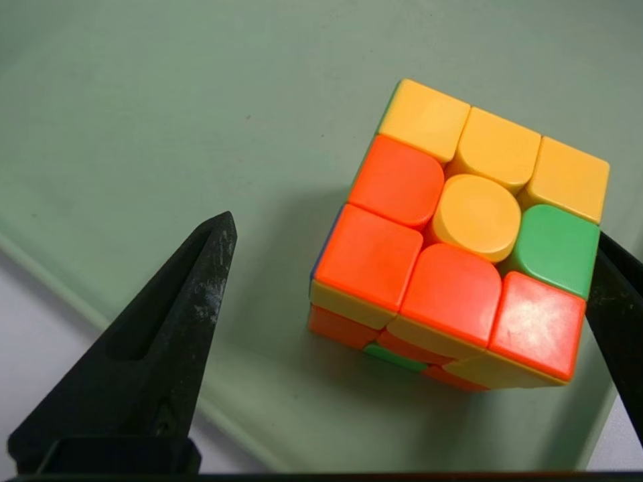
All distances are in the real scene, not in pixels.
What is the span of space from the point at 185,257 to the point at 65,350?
60 mm

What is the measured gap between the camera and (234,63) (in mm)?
169

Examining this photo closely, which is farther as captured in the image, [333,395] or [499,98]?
[499,98]

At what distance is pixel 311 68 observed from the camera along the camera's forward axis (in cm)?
17.0

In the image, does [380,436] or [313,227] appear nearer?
[380,436]

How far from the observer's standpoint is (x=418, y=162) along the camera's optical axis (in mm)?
93

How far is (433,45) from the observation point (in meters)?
0.178

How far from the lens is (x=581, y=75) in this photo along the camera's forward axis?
6.99 inches

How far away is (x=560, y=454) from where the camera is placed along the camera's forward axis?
122 millimetres

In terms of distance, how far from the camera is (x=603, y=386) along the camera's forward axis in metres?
0.127

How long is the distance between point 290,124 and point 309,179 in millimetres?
23

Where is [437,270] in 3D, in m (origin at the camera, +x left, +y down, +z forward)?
(-0.023, 0.006, 0.085)

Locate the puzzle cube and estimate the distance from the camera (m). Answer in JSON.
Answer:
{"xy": [463, 242], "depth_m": 0.087}

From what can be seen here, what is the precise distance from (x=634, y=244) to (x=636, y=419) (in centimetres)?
9.3

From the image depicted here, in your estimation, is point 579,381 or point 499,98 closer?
point 579,381

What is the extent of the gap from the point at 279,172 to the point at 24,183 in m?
0.081

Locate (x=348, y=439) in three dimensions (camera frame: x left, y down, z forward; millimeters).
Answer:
(-8, 57, 124)

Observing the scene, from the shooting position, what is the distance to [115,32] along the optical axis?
171 millimetres
